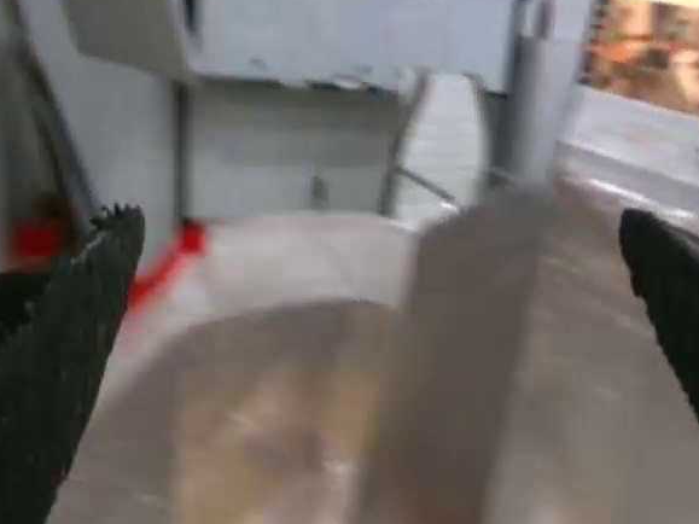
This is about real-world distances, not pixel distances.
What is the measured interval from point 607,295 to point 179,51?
1.361m

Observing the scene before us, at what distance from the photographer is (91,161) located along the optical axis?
2.652 metres

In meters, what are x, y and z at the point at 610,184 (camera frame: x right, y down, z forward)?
(0.133, -0.031, 0.300)

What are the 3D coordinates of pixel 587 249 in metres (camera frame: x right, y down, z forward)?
(0.126, -0.006, 0.312)

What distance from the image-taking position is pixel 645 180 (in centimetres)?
29.0

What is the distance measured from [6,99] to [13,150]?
0.213 meters

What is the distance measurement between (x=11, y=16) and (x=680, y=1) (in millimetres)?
2312

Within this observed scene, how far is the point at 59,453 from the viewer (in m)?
0.092

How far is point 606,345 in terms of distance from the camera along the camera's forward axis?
1.026 ft

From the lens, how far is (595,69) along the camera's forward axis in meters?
1.222

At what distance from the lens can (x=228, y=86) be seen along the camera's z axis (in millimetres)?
2761

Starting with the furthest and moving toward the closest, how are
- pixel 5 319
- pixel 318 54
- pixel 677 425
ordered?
pixel 318 54 → pixel 677 425 → pixel 5 319

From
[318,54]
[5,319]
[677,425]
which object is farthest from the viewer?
[318,54]

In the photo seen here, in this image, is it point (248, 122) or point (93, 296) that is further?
point (248, 122)

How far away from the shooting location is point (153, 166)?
2754 mm

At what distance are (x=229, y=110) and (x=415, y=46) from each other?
3.127ft

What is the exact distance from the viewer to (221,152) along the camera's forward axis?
284.2cm

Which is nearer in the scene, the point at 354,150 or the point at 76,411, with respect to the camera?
the point at 76,411

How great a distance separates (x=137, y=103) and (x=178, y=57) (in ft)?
4.246

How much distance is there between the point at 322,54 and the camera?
8.867 feet

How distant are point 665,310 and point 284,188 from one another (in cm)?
295.0

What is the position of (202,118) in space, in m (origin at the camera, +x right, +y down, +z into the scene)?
(-0.701, -0.515, 2.737)

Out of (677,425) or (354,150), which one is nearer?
(677,425)
